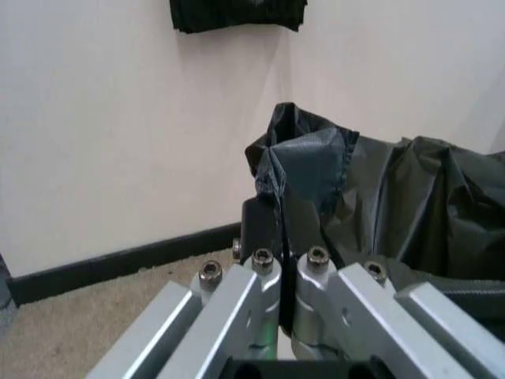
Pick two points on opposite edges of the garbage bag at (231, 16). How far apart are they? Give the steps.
Physical span ≈ 24.0 cm
Edges: (172, 16), (303, 16)
Span in the image = 303 - 172 = 131 px
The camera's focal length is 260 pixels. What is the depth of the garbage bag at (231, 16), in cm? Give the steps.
Depth = focal length · physical span / span in the image = 260 · 24.0 / 131 = 47.6 cm
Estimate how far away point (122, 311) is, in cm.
55.1
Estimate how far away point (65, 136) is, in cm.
50.2
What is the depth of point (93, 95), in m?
0.491
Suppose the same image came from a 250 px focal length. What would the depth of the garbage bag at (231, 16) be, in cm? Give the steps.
Depth = focal length · physical span / span in the image = 250 · 24.0 / 131 = 45.8 cm
